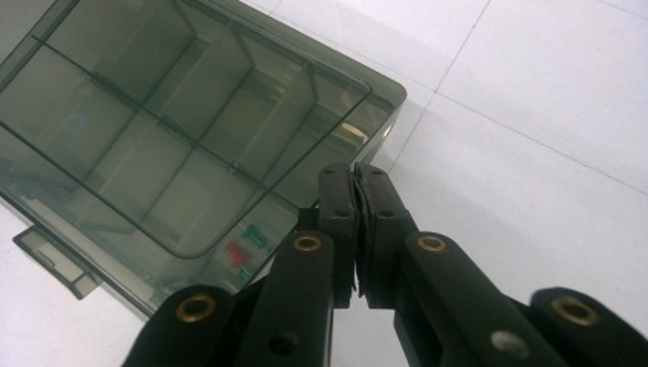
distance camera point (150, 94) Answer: It's 213 millimetres away.
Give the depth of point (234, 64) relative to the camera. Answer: Maybe 194 millimetres.
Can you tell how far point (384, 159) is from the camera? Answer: It's 192 millimetres away.
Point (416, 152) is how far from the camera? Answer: About 191 millimetres.
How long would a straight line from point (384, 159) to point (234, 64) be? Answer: About 103 millimetres apart.
